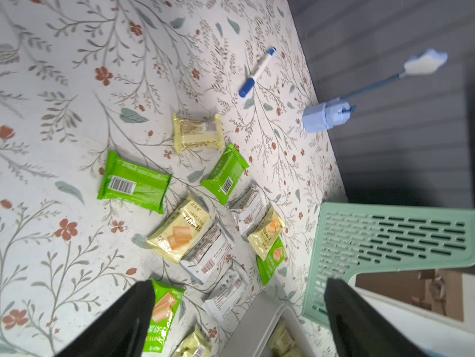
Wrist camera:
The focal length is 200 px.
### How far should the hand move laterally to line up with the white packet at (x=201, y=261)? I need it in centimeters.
5.0 centimeters to the left, roughly.

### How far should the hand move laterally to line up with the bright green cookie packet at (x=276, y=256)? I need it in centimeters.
7.9 centimeters to the right, roughly.

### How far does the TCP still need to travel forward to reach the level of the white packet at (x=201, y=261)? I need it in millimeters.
Approx. 147 millimeters.

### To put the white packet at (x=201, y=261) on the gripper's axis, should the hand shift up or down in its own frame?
Move the gripper down.

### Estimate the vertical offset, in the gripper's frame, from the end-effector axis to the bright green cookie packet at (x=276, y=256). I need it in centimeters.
You'd move 22.7 centimeters down.

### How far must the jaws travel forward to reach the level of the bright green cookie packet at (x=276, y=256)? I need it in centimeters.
22.8 centimeters along the approach axis.

